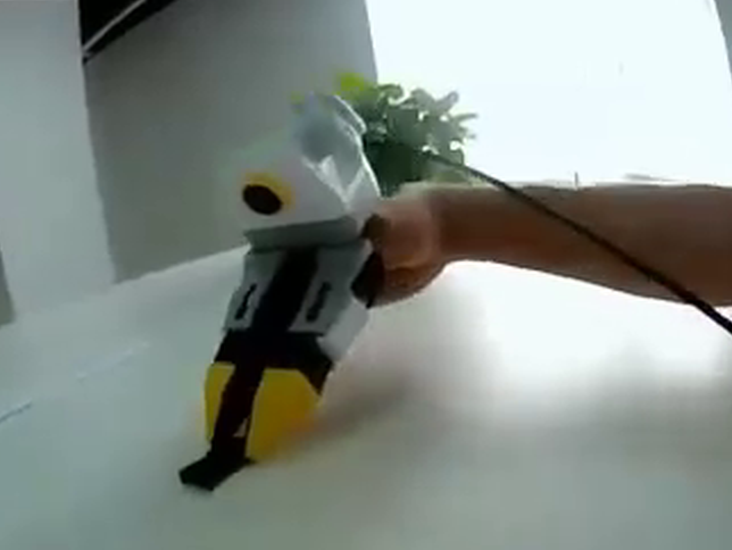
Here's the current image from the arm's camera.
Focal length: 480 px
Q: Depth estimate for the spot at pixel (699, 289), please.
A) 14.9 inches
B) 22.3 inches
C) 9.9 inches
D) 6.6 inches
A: C)
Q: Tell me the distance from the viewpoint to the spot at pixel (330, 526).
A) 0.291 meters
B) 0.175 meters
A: B)
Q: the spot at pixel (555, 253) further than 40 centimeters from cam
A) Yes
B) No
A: B)
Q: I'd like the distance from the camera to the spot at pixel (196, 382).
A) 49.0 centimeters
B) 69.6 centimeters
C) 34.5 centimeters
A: C)
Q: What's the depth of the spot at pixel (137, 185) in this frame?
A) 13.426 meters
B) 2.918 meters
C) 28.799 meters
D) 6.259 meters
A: B)
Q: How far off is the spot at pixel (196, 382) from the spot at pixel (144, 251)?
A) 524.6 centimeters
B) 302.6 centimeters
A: B)
